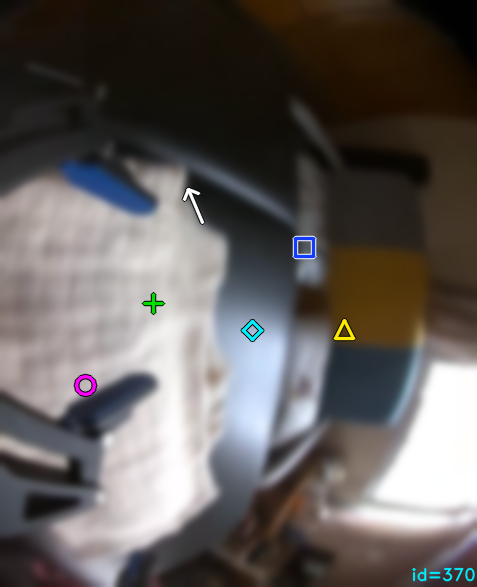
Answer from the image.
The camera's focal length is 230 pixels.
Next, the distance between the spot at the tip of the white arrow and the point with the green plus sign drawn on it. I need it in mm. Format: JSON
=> {"result_mm": 137}
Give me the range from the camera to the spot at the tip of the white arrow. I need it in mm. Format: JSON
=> {"result_mm": 237}
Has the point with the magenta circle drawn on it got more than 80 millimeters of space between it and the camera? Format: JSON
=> {"result": true}
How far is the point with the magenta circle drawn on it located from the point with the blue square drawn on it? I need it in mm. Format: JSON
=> {"result_mm": 673}
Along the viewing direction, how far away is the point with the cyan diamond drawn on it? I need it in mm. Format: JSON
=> {"result_mm": 337}
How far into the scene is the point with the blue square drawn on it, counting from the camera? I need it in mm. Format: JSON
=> {"result_mm": 666}
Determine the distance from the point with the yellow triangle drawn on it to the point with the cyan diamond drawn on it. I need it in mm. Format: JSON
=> {"result_mm": 672}
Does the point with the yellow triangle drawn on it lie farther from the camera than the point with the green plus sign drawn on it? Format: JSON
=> {"result": true}
